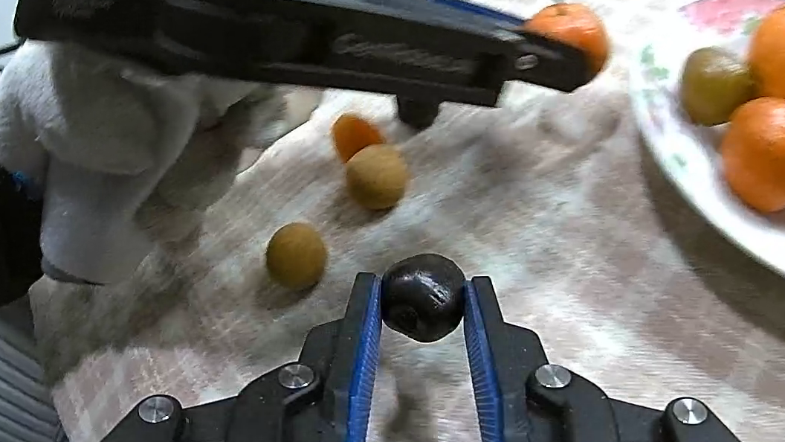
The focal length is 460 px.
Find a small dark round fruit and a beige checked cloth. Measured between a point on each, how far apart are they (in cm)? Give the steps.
Small dark round fruit: pixel (424, 286), depth ≈ 11.3 cm
Beige checked cloth: pixel (572, 235), depth ≈ 16.5 cm
Gap across the image ≈ 5.7 cm
Depth gap = 16.5 − 11.3 = 5.2 cm
Straight-line distance = √(gap across the image² + depth gap²) = √(5.7² + 5.2²) = 7.7 cm
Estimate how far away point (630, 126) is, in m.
0.193
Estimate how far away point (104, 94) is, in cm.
10.1
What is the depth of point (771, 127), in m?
0.116
